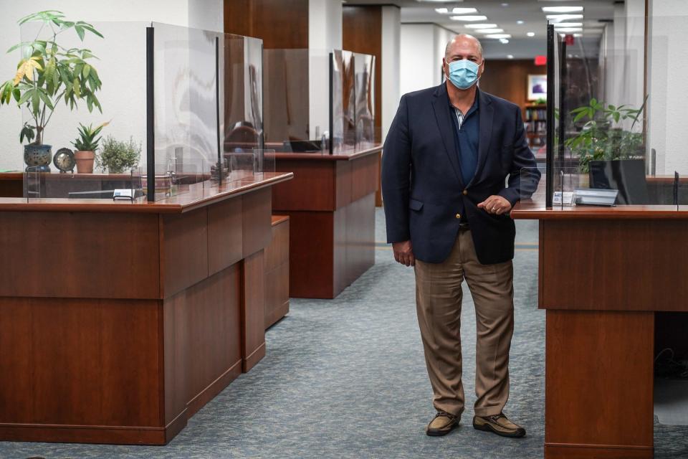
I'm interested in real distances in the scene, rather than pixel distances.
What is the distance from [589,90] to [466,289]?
3854 millimetres

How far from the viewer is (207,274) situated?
4.11 meters

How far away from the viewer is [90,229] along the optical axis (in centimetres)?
354

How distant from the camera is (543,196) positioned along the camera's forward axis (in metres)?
3.84

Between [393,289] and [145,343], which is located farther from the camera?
[393,289]

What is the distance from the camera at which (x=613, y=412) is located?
11.0 ft

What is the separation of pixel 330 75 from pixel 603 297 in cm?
396

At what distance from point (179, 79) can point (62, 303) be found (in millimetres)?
1046

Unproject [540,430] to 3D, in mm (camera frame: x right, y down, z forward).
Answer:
(803, 824, 3834)

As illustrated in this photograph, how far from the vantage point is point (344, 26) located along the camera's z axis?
13.7m

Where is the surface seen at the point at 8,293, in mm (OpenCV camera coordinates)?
(-1295, 248, 3615)

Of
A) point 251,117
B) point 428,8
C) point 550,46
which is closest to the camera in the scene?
point 550,46

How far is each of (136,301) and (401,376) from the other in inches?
64.9

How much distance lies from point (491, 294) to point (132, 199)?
1.43 meters

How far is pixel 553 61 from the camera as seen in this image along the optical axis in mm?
3357

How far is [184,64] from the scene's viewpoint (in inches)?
158

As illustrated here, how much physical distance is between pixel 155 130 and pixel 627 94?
190 centimetres

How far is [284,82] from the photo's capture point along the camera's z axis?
278 inches

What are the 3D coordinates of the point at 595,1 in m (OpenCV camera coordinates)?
(3.44, -3.12, 12.82)

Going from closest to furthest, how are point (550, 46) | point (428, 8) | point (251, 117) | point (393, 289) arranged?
point (550, 46) < point (251, 117) < point (393, 289) < point (428, 8)

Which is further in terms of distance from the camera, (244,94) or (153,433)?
(244,94)

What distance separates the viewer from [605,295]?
331cm

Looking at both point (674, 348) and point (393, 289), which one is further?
point (393, 289)
